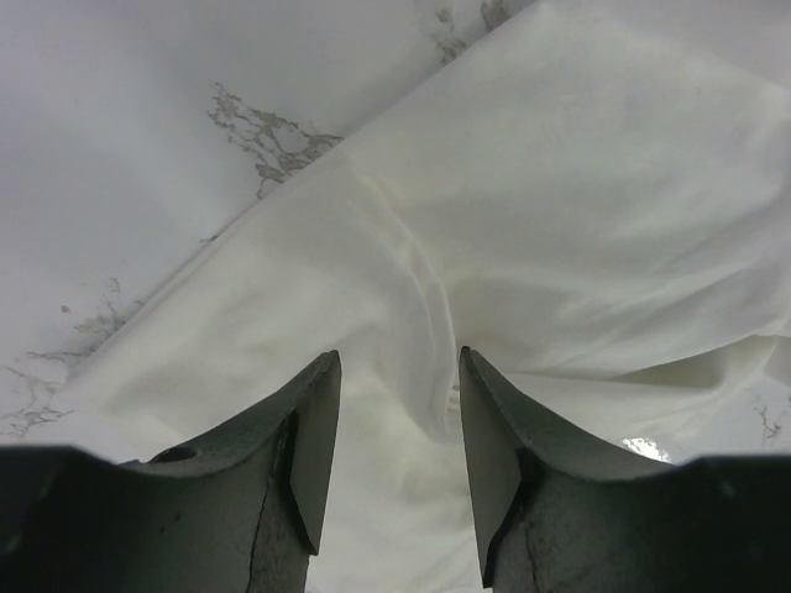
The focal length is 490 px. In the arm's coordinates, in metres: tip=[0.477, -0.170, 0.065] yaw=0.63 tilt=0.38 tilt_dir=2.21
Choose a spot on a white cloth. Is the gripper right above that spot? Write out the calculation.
White cloth: pixel (566, 209)
Spot straight below the gripper: (398, 308)
Error right in the image ≈ 0.057 m
Error up in the image ≈ 0.035 m
Image right, in the arm's axes = (cos(yaw), sin(yaw)) = (cos(0.63), sin(0.63)) = (0.808, 0.589)
Image up, in the arm's axes = (-sin(yaw), cos(yaw)) = (-0.589, 0.808)
Move = error right × image right + error up × image up = 0.057 × (0.808, 0.589) + 0.035 × (-0.589, 0.808) = (0.025, 0.062) m
Target = tip + move = (0.477, -0.170) + (0.025, 0.062) = (0.502, -0.108) m
Distance to move = √(0.025² + 0.062²) = 0.067 m
Lined up (within 0.02 m)? 0.067 ≥ 0.02, so no
